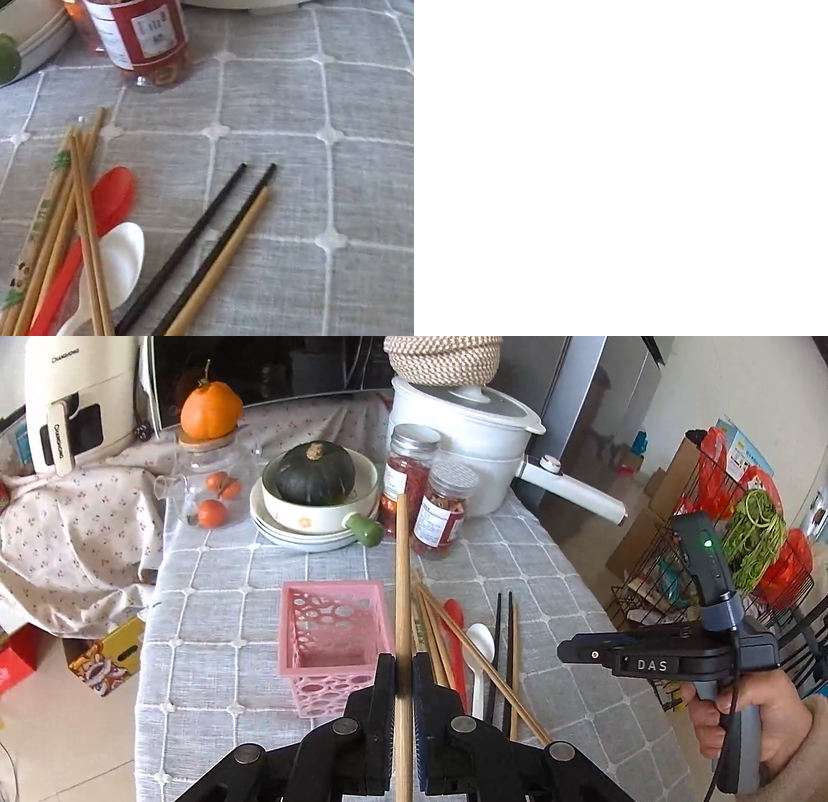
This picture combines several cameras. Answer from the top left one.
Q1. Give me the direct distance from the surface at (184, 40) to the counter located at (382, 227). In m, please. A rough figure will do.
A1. 0.18 meters

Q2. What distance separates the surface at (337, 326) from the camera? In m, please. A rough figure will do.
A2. 0.19 meters

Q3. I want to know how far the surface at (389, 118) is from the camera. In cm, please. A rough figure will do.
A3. 26 centimeters

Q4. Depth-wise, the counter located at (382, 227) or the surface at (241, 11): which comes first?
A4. The counter located at (382, 227)

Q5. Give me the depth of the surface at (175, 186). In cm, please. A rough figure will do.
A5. 25 centimeters

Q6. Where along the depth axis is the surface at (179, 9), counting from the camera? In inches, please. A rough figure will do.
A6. 11 inches

